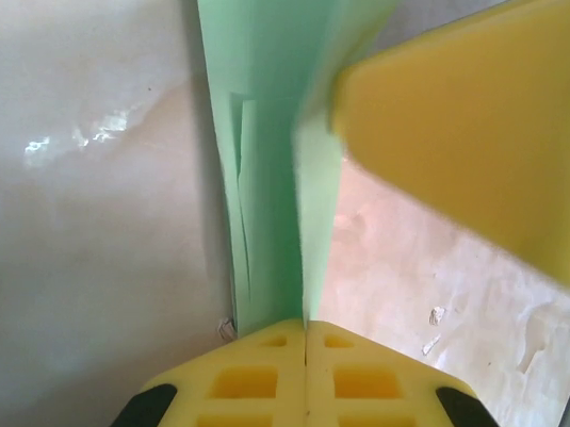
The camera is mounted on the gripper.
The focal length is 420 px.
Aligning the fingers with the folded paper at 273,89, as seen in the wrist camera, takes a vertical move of 5.2 centimetres up.
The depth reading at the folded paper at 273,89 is 8.8 centimetres.
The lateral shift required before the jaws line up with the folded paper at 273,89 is 0.7 centimetres to the left.
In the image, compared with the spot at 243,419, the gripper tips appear higher.
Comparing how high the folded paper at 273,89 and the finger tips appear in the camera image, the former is higher.
